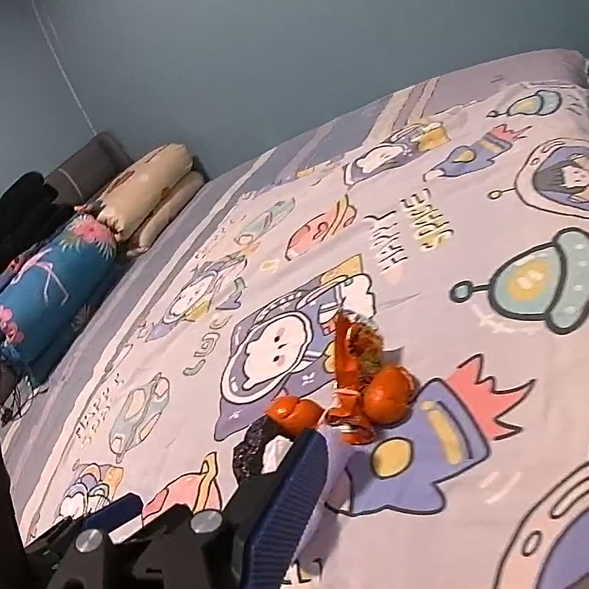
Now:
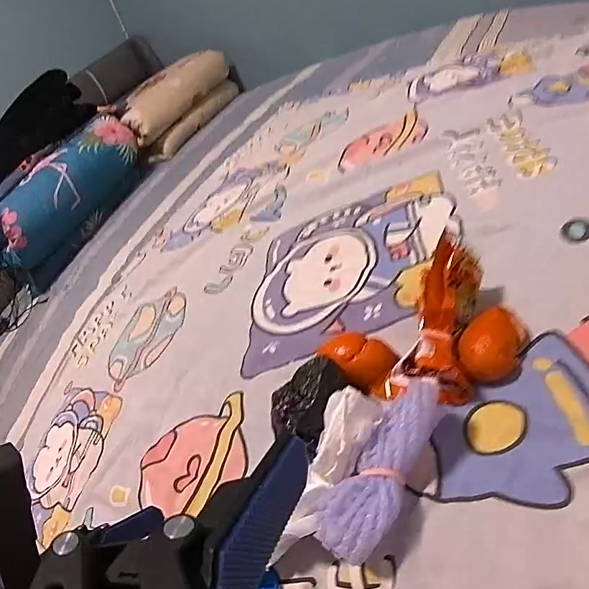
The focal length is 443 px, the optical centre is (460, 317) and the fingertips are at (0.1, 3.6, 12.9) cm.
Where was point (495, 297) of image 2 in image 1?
[395, 356]
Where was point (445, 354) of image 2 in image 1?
[350, 405]
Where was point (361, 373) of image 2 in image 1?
[294, 426]
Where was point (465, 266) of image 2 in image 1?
[364, 336]
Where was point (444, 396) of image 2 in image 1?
[355, 438]
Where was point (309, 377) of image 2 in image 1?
[254, 432]
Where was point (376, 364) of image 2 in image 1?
[306, 418]
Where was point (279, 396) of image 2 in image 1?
[237, 449]
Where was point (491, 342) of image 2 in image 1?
[383, 393]
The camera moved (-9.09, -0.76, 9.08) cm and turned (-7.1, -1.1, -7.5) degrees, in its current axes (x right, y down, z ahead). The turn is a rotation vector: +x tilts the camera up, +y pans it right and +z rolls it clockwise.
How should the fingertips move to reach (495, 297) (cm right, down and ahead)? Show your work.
Match in image 1: (395, 356)
Lens distortion: small
With the camera's turn undone = (395, 356) rotated by (7.1, 1.1, 7.5) degrees = (403, 293)
Disparity in x = 403 - 495 = -92 px
Pixels from centre = 403 - 460 = -57 px
Depth = (focal length * move right - pixels from centre * move ahead) / disparity = (443 * (-9.09) - (-57) * 9.08) / (-92) = (-4026.87 - (-517.56)) / (-92) = -3509.31 / (-92) = 38.1 cm
Right of the camera = (x - centre x) * depth / focal length = (495 - 460) * 38.1 / 443 = 3.0 cm
Down from the camera = (y - centre y) * depth / focal length = (297 - 317) * 38.1 / 443 = -1.7 cm
From the fingertips = (right, down, depth) - fingertips = (3.0, -1.7, 38.1) - (0.1, 3.6, 12.9) = (2.9, -5.3, 25.2) cm
Would closing now pinch that exact spot? no
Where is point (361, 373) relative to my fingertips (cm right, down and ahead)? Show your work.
Match in image 1: (294, 426)
Lens distortion: too large to triangulate
Depth by eye ≈ 34.1 cm
Right of the camera ≈ -7.8 cm
Down from the camera ≈ 4.5 cm
From the fingertips = (right, down, depth) - fingertips = (-7.8, 4.5, 34.1) - (0.1, 3.6, 12.9) = (-7.9, 0.9, 21.2) cm
Would closing now pinch that exact spot? no
